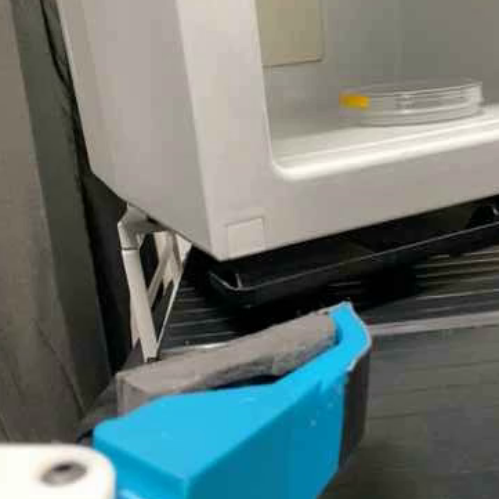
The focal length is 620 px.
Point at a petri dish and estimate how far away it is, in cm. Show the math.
Pixel: (430, 100)
Endpoints: (340, 108), (481, 97)
Span in the image = sqrt((481 - 340)^2 + (108 - 97)^2) = 141 px
Physical span: about 8.9 cm
Depth = focal length * physical span / span in the image = 620 * 8.9 / 141 = 39.1 cm
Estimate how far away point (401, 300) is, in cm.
32.0
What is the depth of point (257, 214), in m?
0.284
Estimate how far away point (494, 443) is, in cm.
20.4
